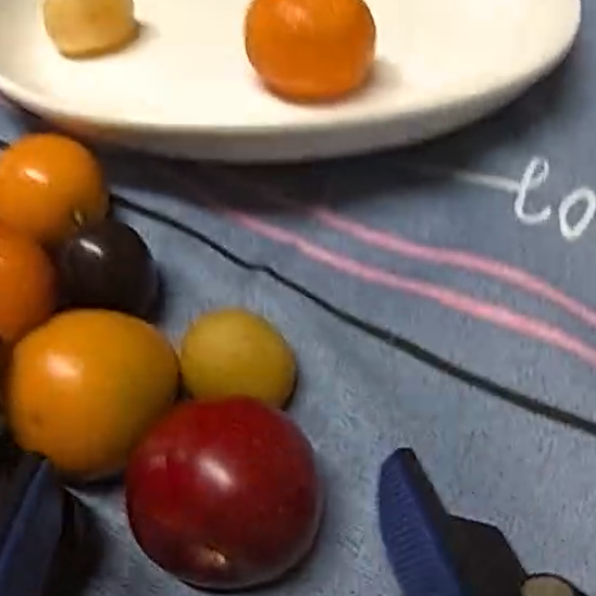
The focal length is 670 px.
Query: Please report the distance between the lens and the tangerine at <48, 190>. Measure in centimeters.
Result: Looks like 17.9 cm.
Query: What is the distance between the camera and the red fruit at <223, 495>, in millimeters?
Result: It's 114 mm away.
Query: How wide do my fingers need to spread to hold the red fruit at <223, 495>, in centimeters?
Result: My estimate is 3.6 cm.
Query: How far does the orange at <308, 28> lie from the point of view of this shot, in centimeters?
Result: Its depth is about 20.4 cm.
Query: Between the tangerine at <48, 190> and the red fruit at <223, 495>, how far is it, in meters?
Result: It comes to 0.103 m.
